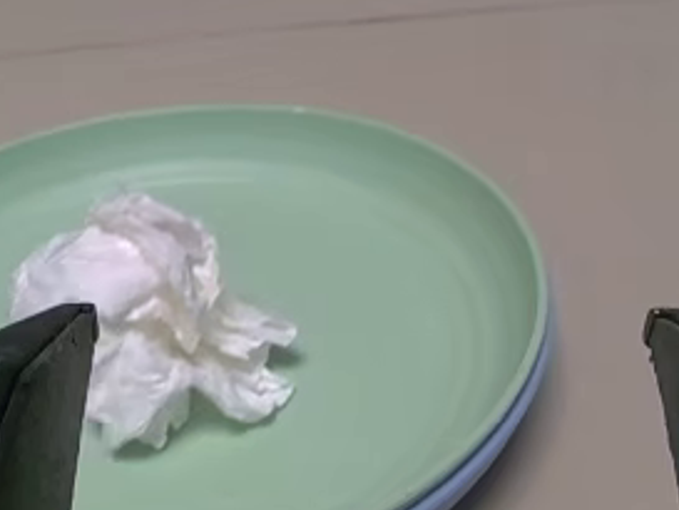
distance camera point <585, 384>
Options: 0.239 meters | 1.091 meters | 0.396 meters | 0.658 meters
0.239 meters
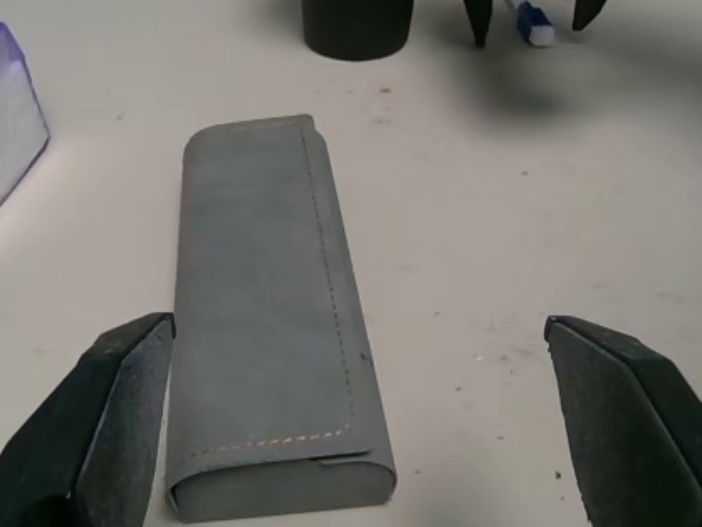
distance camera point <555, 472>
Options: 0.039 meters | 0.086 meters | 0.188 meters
0.188 meters
